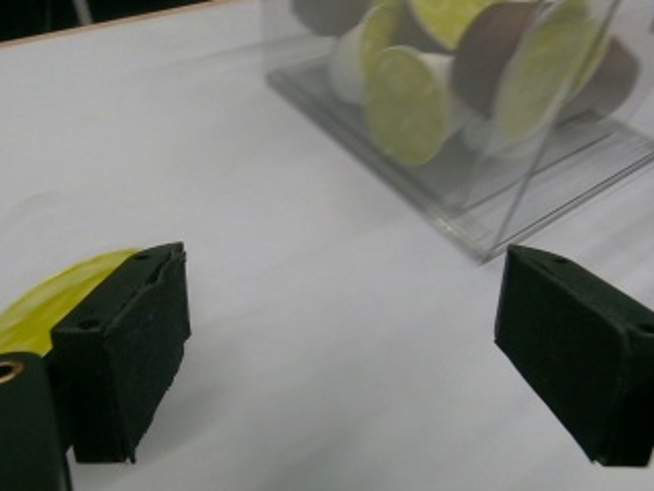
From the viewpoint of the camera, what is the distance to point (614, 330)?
6.9 centimetres

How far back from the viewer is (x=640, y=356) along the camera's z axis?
0.220ft

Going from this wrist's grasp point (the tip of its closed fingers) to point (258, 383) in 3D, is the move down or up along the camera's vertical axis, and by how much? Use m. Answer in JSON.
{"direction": "down", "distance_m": 0.042}

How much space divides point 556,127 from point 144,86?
24.1 cm

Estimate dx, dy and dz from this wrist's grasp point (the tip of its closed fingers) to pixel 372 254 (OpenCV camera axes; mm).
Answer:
(17, -4, 85)

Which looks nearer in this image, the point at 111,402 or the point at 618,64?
the point at 111,402

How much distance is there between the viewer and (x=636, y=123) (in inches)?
11.20

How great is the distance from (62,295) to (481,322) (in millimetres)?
167

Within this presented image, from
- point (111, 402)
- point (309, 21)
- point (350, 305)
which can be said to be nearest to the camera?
point (111, 402)

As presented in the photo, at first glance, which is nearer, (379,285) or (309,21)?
(379,285)

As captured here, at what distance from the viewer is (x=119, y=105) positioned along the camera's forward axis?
0.865ft

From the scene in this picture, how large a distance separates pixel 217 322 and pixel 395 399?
73 millimetres

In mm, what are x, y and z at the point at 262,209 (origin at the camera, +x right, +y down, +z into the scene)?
(-31, -17, 213)

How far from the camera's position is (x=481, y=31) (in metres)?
0.15

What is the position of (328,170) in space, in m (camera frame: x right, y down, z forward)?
(0.000, -0.039, 0.235)

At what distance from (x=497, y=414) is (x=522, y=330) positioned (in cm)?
7.8

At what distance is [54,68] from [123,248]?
0.18m

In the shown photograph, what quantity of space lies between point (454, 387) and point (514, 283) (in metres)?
0.08

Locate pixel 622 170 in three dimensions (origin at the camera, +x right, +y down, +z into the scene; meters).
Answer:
(0.161, -0.041, 0.252)

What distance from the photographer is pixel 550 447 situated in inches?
5.86

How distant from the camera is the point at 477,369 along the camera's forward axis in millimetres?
166

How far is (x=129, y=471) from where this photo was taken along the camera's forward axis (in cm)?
13.5

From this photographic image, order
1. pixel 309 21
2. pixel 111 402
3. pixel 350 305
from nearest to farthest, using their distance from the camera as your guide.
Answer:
pixel 111 402 < pixel 350 305 < pixel 309 21

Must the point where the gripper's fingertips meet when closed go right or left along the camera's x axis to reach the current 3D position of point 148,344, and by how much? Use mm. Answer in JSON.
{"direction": "left", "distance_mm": 35}

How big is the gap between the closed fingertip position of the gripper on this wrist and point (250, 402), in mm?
67

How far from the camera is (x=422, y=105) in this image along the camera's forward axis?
190 mm

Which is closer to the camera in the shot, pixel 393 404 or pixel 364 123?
pixel 393 404
